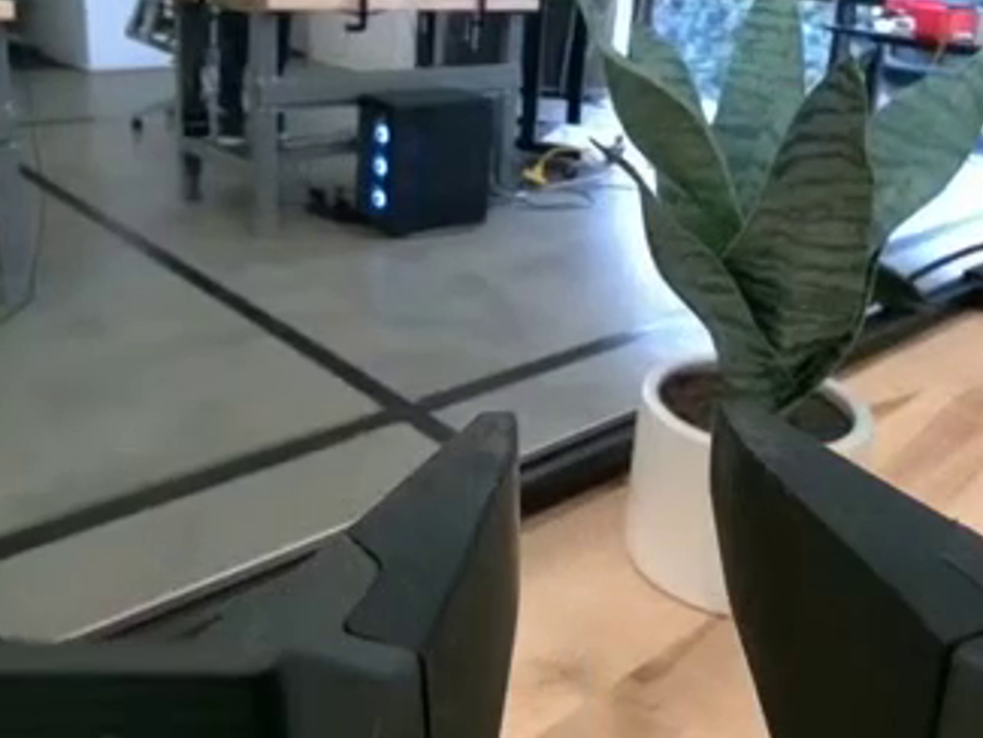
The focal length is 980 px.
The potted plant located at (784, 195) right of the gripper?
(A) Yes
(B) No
A
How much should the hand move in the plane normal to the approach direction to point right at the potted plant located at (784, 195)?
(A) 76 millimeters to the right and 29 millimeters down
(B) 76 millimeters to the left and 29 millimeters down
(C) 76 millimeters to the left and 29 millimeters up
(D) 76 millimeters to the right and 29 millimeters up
A
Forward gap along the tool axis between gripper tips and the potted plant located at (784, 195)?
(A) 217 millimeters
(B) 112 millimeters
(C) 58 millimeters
A
